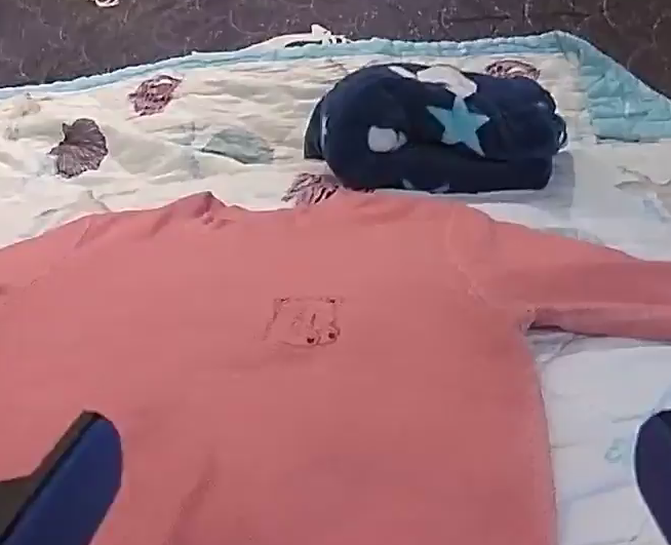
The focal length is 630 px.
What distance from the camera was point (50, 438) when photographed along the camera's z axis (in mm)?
294

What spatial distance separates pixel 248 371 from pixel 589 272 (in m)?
0.215

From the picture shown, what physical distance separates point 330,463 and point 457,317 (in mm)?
123

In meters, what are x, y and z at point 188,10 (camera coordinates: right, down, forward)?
(-0.293, -0.503, 1.129)

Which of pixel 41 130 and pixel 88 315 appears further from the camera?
pixel 41 130

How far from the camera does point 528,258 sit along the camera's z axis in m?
0.408

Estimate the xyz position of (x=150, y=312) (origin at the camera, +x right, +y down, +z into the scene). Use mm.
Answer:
(-121, 27, 399)

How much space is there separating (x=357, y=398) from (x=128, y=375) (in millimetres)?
132

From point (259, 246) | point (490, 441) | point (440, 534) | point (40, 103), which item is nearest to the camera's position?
point (440, 534)

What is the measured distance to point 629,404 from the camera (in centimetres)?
28.1

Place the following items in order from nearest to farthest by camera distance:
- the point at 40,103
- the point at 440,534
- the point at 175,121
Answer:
the point at 440,534, the point at 175,121, the point at 40,103

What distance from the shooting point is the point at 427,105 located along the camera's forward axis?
514 millimetres

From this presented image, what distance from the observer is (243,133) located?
35.14 inches

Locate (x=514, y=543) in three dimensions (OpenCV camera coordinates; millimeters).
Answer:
(66, 104, 218)

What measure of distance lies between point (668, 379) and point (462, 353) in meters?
0.112

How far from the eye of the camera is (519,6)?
3.396ft

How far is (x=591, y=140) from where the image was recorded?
2.906ft

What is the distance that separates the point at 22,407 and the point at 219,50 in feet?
2.844

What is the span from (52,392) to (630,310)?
331mm

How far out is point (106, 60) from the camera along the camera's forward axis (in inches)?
42.85

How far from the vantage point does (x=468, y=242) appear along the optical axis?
0.434 m

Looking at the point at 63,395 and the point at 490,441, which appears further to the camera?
the point at 63,395

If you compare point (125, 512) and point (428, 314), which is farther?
point (428, 314)
